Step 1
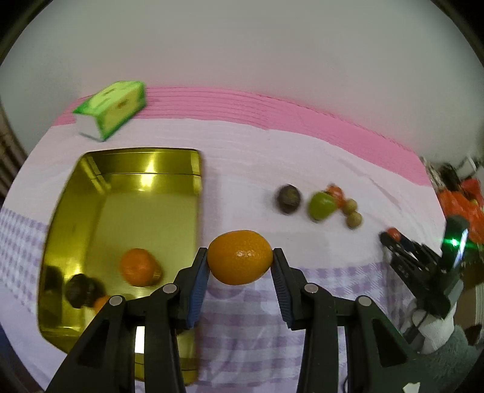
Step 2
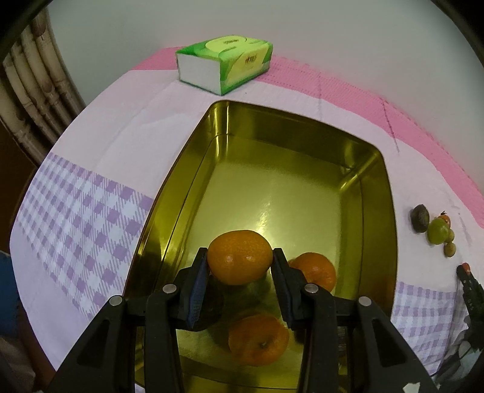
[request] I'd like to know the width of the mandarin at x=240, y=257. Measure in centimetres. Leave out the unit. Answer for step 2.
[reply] 3.9
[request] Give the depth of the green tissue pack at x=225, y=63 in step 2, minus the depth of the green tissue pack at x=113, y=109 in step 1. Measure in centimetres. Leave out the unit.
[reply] -5.1
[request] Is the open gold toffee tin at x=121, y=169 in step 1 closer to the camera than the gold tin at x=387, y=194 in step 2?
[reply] No.
